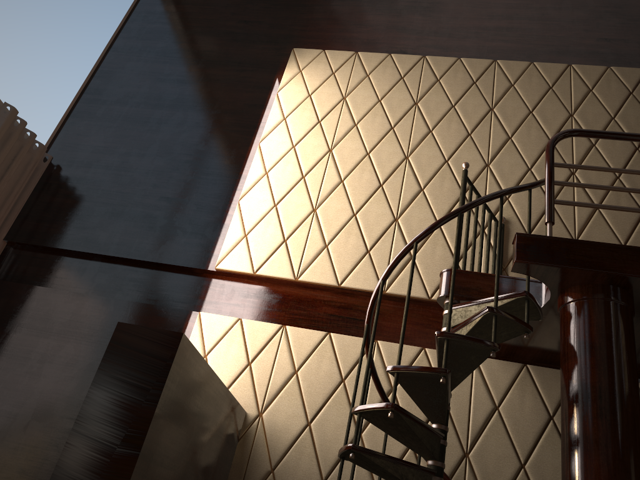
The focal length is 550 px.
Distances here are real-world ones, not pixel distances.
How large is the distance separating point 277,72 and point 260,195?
1405mm

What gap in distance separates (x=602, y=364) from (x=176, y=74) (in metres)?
4.28

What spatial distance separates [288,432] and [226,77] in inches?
127

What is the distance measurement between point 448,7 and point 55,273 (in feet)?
13.7

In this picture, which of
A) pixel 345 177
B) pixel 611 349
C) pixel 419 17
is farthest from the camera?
pixel 419 17

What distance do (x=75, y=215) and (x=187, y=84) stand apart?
1.58 m

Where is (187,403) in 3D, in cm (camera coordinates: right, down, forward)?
(-59, 72, 245)

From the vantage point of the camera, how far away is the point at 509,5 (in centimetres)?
516

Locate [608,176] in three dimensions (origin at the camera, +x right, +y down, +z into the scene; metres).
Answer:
(2.07, -0.46, 3.99)

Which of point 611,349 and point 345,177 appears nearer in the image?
point 611,349

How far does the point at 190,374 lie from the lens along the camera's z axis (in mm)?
2440

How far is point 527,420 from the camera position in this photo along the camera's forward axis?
10.3ft

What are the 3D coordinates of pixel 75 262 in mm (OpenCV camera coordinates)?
(-1846, 172, 4181)

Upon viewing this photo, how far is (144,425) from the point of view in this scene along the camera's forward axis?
213 cm

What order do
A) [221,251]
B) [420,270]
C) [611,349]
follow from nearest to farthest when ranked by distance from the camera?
1. [611,349]
2. [420,270]
3. [221,251]

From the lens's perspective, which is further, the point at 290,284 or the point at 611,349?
the point at 290,284

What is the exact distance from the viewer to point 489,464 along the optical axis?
3.05 meters

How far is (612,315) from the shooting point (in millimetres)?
2452

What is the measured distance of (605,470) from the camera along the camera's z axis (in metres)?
2.13

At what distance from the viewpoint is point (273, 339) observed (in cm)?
358

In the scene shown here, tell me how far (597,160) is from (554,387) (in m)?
1.80

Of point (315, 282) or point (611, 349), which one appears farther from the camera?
point (315, 282)

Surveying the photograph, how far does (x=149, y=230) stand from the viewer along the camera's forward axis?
419cm
